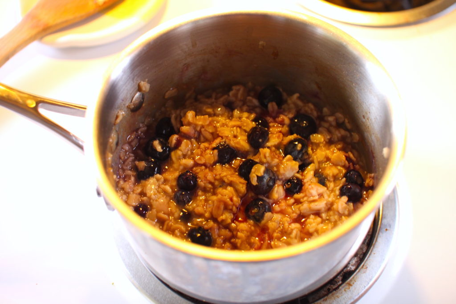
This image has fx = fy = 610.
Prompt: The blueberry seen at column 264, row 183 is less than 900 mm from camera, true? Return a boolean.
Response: true

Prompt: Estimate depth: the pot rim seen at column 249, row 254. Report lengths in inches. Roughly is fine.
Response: It's about 11 in away.

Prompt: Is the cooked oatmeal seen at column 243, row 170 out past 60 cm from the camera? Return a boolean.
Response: false

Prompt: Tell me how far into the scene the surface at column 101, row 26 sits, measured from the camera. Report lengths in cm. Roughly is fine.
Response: Maybe 44 cm.

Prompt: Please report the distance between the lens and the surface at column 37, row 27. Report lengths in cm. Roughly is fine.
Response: Roughly 43 cm.

